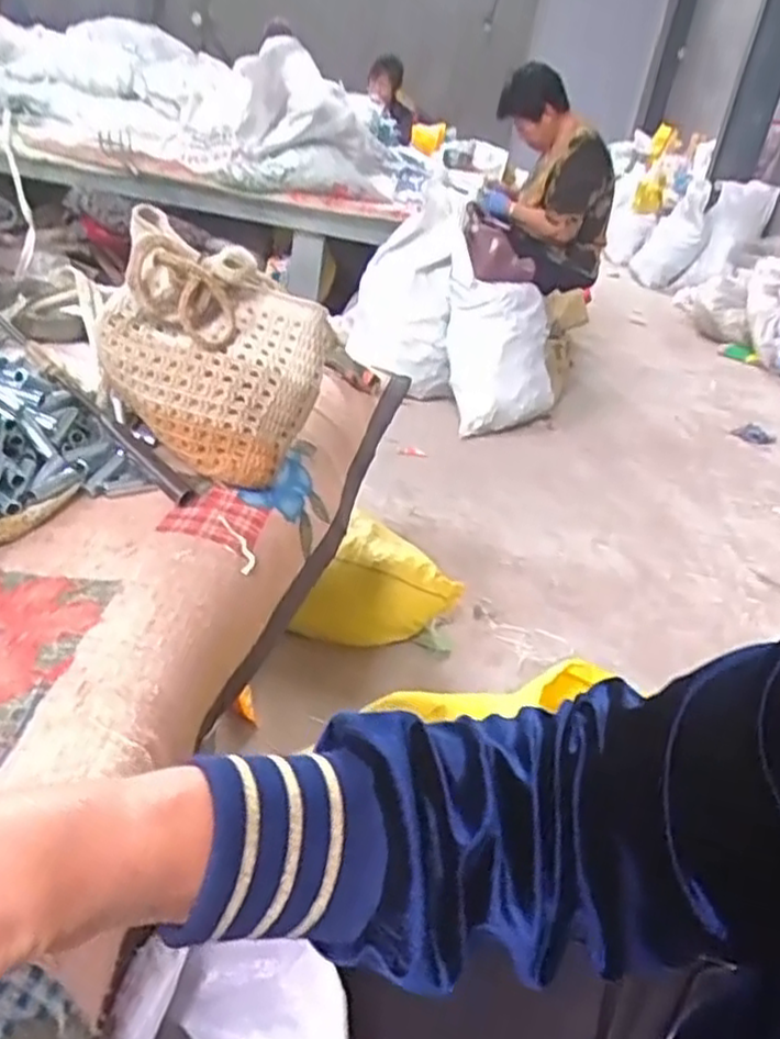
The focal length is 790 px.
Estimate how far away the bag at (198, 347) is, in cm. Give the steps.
Edge pixels: (102, 309), (312, 407)
Actual size: about 19.4 cm
Size in pixels = sqrt((312 - 102)^2 + (407 - 309)^2) = 232 px
Depth = focal length * actual size / size in pixels = 790 * 19.4 / 232 = 66.1 cm
